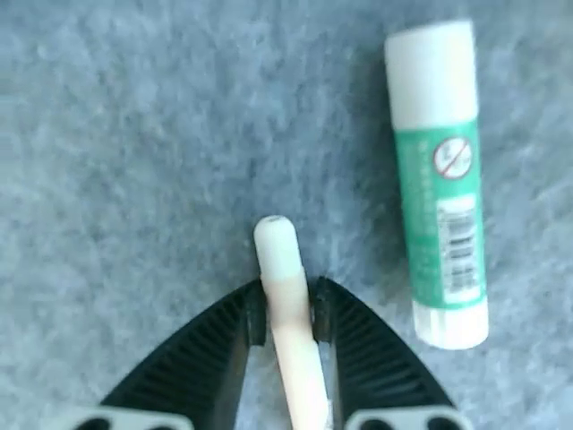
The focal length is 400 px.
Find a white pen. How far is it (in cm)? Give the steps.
Location: (279, 261)
Endpoints: (271, 328), (310, 320)
Size in pixels = sqrt((310 - 271)^2 + (328 - 320)^2) = 40 px
Physical size ≈ 1.1 cm
Depth = focal length * physical size / size in pixels = 400 * 1.1 / 40 = 11.0 cm
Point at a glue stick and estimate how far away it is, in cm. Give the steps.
Location: (440, 178)
Endpoints: (428, 25), (450, 349)
Size in pixels = sqrt((450 - 428)^2 + (349 - 25)^2) = 325 px
Physical size ≈ 8.0 cm
Depth = focal length * physical size / size in pixels = 400 * 8.0 / 325 = 9.8 cm
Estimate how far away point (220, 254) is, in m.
0.114
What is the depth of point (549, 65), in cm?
10.6
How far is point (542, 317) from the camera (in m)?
0.125
